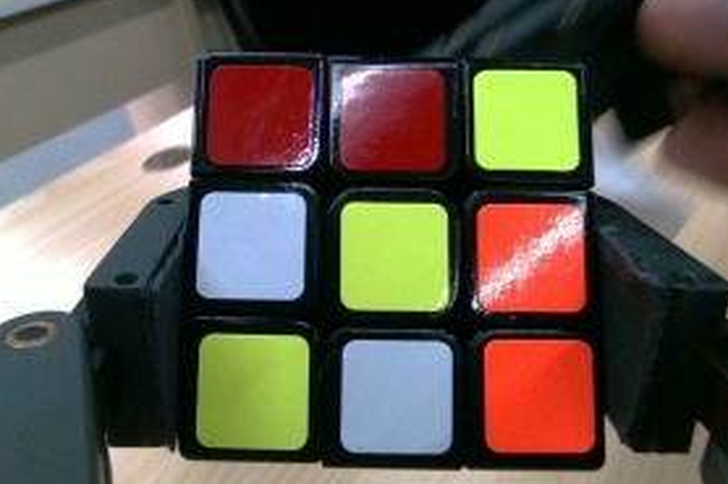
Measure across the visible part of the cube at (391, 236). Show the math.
Actual span ≈ 6.0 cm
Edges: (391, 58), (391, 466)
Span in pixels = 466 - 58 = 408 px
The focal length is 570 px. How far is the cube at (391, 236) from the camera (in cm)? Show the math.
Distance from the camera = focal length · actual span / span in pixels = 570 · 6.0 / 408 = 8.4 cm
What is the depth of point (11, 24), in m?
1.474
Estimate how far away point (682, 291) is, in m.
0.067
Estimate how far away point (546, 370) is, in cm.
8.0
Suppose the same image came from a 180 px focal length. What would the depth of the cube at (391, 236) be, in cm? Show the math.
Distance from the camera = focal length · actual span / span in pixels = 180 · 6.0 / 408 = 2.6 cm
